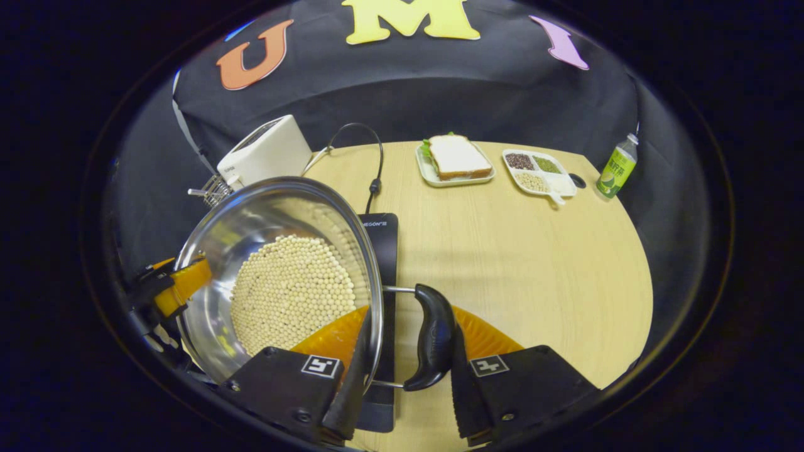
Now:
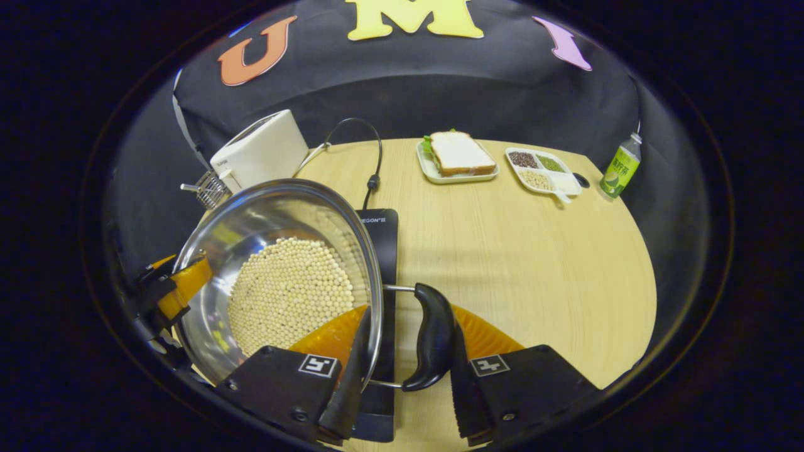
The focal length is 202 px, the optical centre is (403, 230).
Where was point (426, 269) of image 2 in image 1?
[424, 269]
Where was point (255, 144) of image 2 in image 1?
[260, 149]
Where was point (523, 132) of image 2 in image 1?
[520, 133]
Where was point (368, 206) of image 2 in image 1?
[370, 210]
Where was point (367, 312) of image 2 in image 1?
[369, 312]
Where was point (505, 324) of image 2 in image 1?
[499, 321]
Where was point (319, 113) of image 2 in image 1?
[321, 118]
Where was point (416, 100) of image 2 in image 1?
[415, 104]
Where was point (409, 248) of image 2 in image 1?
[409, 249]
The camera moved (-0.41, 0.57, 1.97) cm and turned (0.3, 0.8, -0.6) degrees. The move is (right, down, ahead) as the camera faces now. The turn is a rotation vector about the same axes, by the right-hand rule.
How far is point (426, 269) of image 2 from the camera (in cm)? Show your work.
In image 1: (424, 269)
Lens distortion: small
Corrected for the turn = (424, 269) rotated by (-0.3, -0.8, 0.6) degrees = (421, 270)
Shift in x = 421 − 426 = -5 px, too small to triangulate
Estimated depth ≈ 26.5 cm
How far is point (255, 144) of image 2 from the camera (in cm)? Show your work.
In image 1: (260, 149)
Lens distortion: too large to triangulate
Estimated depth ≈ 26.0 cm
